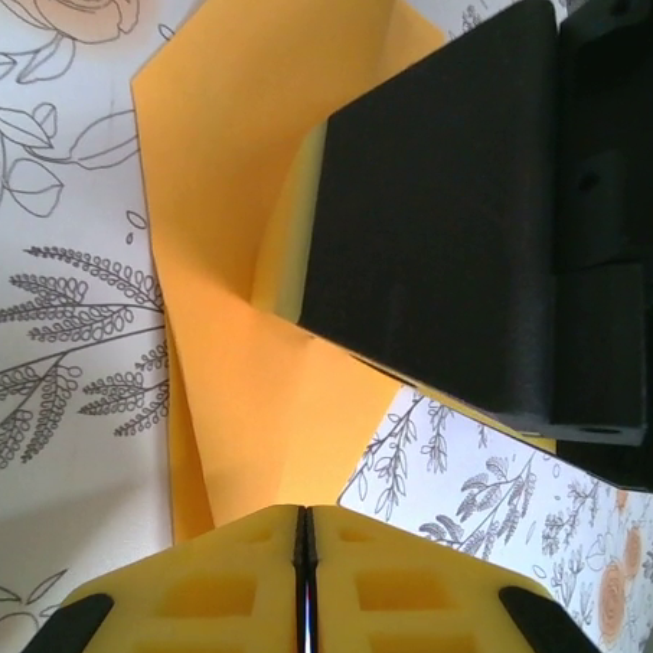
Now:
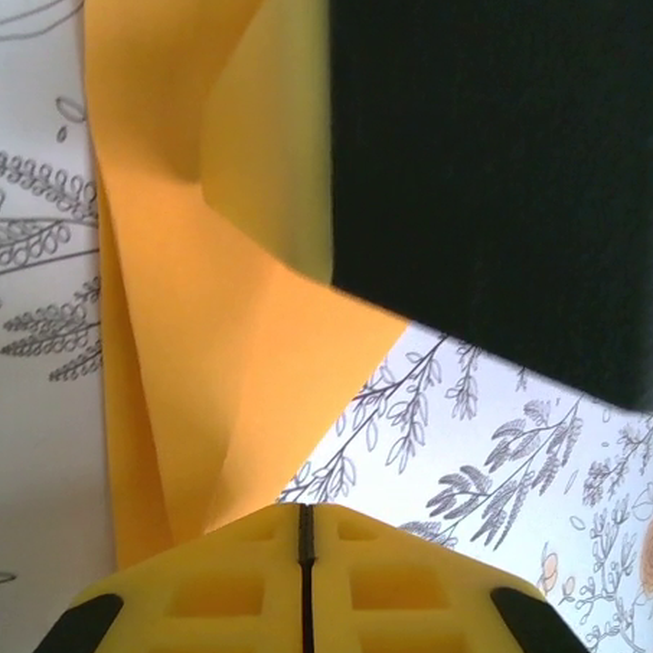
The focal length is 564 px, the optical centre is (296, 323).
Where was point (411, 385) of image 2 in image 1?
[392, 442]
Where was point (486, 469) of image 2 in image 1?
[458, 518]
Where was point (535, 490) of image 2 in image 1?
[500, 540]
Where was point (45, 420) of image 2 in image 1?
[110, 469]
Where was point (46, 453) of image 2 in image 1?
[110, 497]
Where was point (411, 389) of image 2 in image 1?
[393, 446]
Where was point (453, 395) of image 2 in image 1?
[427, 451]
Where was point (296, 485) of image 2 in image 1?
hidden
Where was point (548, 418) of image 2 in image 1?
[507, 473]
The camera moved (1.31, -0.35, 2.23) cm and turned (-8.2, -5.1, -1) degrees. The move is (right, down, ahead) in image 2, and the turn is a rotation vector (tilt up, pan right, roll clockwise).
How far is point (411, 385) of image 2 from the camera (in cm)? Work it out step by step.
Match in image 1: (392, 442)
Lens distortion: small
Corrected for the turn = (392, 442) rotated by (8.2, 5.1, 1) degrees = (441, 363)
Disparity in x = 441 - 411 = 30 px
Pixels from centre = 441 - 296 = 145 px
Depth = (focal length × move right - pixels from centre × move ahead) / disparity = (564 × 1.31 - 145 × 2.23) / 30 = (738.84 - 323.35) / 30 = 415.49 / 30 = 13.8 cm
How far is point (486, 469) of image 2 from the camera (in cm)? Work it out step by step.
Match in image 1: (458, 518)
Lens distortion: small
Corrected for the turn = (458, 518) rotated by (8.2, 5.1, 1) degrees = (504, 439)
Disparity in y = 439 - 469 = -30 px
Pixels from centre = 439 - 323 = 116 px
Depth = (focal length × move down - pixels from centre × move ahead) / disparity = (564 × (-0.35) - 116 × 2.23) / (-30) = (-197.4 - 258.68) / (-30) = -456.08 / (-30) = 15.2 cm
